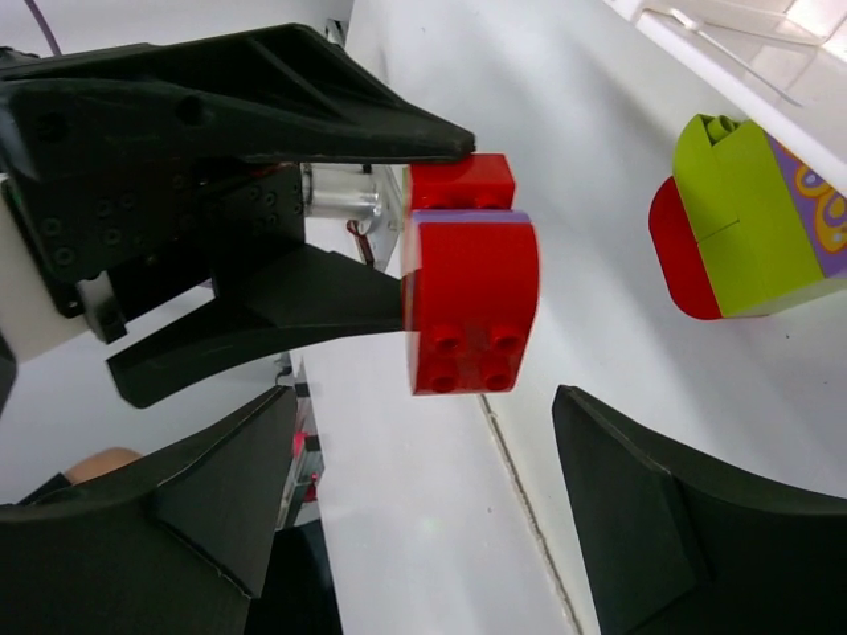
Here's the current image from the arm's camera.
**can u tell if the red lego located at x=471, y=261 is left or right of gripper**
Right

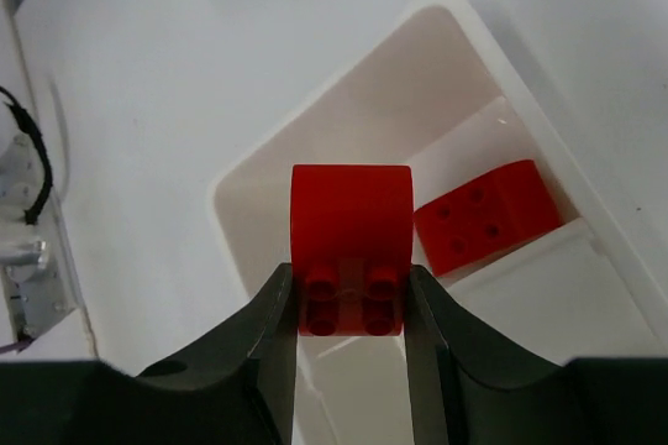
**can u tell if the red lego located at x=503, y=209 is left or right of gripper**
Right

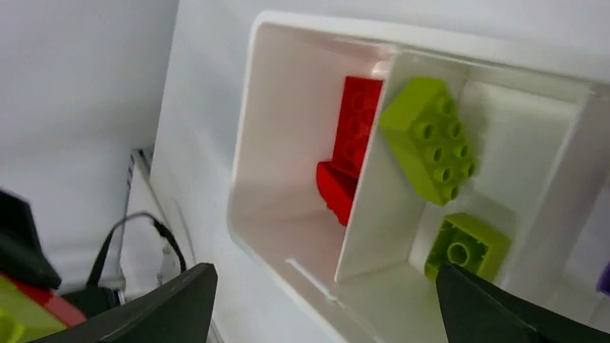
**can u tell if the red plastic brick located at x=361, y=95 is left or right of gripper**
Right

